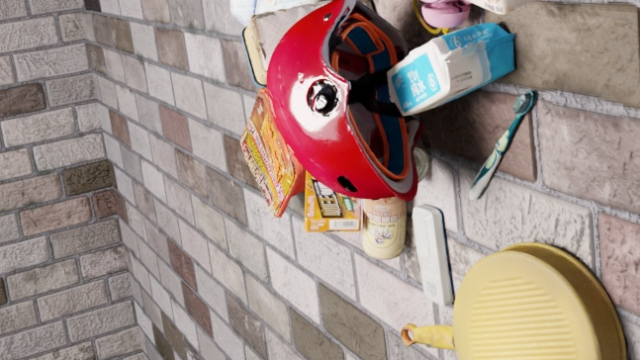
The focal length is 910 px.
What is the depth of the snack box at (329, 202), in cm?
124.4
